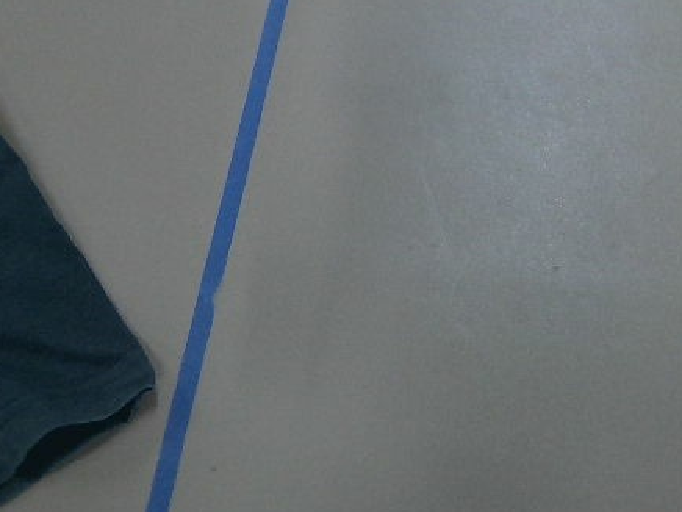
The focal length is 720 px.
Nearer to camera: pixel column 182, row 396, or pixel column 39, row 18?
It's pixel column 182, row 396.

Quick one: depth of pixel column 46, row 43? Report lengths in mm.
Close to 400 mm.

Which is the more distant of pixel column 183, row 113 and pixel column 496, row 497?
Looks like pixel column 183, row 113.

how far pixel column 496, row 497 from pixel column 454, row 490
Report lengths in mm.
approx 17 mm

How much distance separates the camera from pixel column 454, row 490? Report lengths in mm.
Approximately 295 mm.

Tell me the distance from the viewpoint to pixel column 132, row 395. Report lengths in mm.
316 mm from the camera.

Work out how far pixel column 39, row 18 is from pixel column 132, row 395. Report lengths in mm.
It's about 220 mm.

